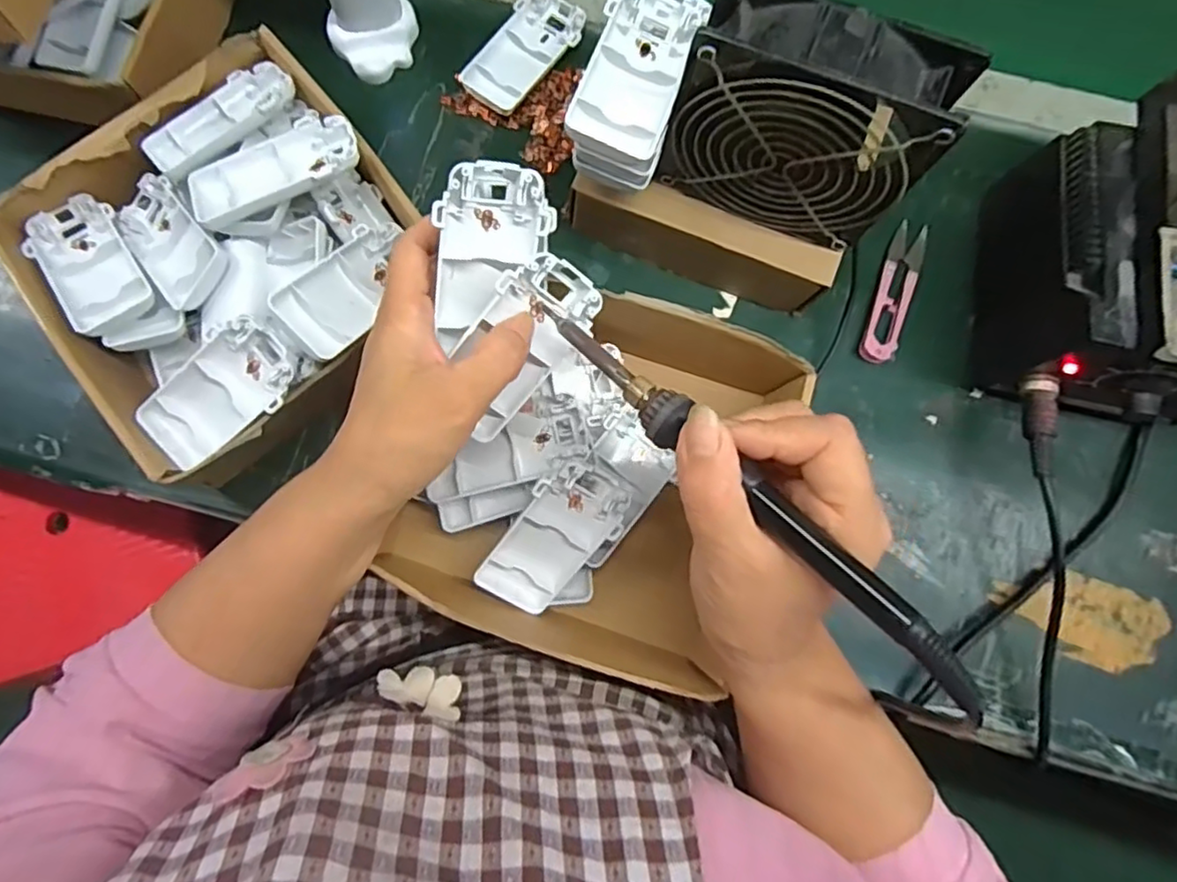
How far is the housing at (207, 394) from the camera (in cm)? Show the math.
Edges: (158, 447), (279, 340)
Real size parallel to the image plane ≈ 8.6 cm
Apparent size = √((279 - 158)² + (447 - 340)²) = 162 px
Focal length ≈ 650 px
Distance = focal length · real size / apparent size = 650 · 8.6 / 162 = 34.5 cm
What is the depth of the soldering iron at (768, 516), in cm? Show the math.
Edges: (539, 298), (982, 710)
Real size parallel to the image plane ≈ 22.8 cm
Apparent size = √((982 - 539)² + (710 - 298)²) = 605 px
Distance = focal length · real size / apparent size = 650 · 22.8 / 605 = 24.5 cm
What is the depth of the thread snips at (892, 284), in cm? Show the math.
Edges: (908, 223), (866, 362)
Real size parallel to the image plane ≈ 9.5 cm
Apparent size = √((908 - 866)² + (362 - 223)²) = 145 px
Distance = focal length · real size / apparent size = 650 · 9.5 / 145 = 42.6 cm
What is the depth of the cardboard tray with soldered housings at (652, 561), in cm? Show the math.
Edges: (374, 568), (720, 685)
Real size parallel to the image plane ≈ 20.8 cm
Apparent size = √((720 - 374)² + (685 - 568)²) = 365 px
Distance = focal length · real size / apparent size = 650 · 20.8 / 365 = 37.0 cm
